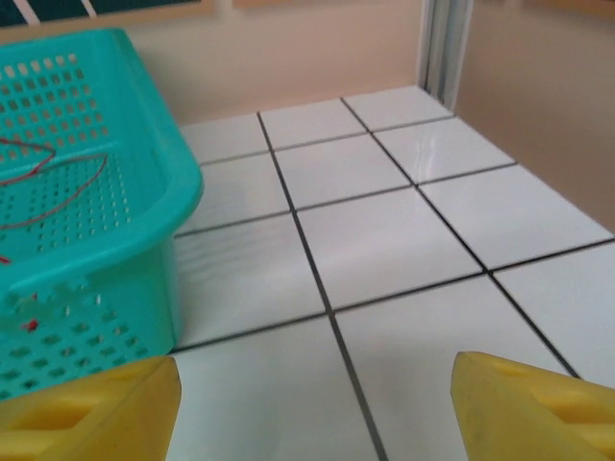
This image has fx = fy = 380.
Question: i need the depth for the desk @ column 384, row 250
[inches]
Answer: Approximately 9.9 inches

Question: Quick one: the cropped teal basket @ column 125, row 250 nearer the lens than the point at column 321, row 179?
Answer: Yep

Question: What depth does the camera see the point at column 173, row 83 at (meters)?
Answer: Approximately 0.428 meters

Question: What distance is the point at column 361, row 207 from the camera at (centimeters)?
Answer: Approximately 28.7 centimeters

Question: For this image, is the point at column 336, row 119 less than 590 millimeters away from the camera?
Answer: Yep

